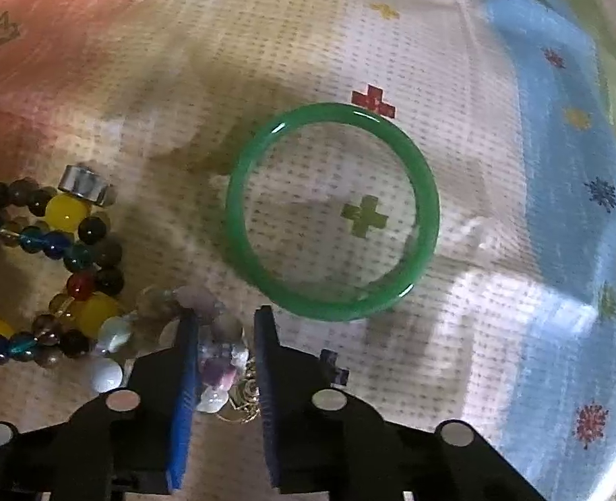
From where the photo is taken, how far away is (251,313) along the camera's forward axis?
5.21 inches

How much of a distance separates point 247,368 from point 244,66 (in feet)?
0.380

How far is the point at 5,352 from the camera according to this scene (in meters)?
0.098

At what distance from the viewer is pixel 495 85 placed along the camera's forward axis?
19.4cm

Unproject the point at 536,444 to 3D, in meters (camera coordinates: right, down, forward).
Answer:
(0.101, 0.082, 0.144)

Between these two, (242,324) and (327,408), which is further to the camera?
(242,324)

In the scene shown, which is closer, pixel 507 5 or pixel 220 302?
pixel 220 302

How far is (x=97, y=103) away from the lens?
0.128 meters

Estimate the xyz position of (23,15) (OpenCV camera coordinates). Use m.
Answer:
(-0.131, -0.113, 0.139)

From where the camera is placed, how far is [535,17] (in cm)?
24.5

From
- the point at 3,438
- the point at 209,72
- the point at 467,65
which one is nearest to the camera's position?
the point at 3,438

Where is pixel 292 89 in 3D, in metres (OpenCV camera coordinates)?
(-0.005, -0.065, 0.159)

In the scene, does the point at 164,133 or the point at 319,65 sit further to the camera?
the point at 319,65

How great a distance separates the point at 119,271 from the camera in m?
0.123

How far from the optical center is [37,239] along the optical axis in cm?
11.6

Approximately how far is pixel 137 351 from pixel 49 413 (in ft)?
0.122

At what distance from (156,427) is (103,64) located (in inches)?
5.38

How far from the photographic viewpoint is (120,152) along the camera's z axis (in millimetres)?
130

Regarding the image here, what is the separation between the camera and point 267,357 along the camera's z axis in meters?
0.096

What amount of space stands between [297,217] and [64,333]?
8.6cm

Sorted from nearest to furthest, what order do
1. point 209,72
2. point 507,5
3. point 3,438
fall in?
1. point 3,438
2. point 209,72
3. point 507,5

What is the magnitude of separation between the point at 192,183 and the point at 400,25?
0.451ft

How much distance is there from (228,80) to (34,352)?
0.120 metres
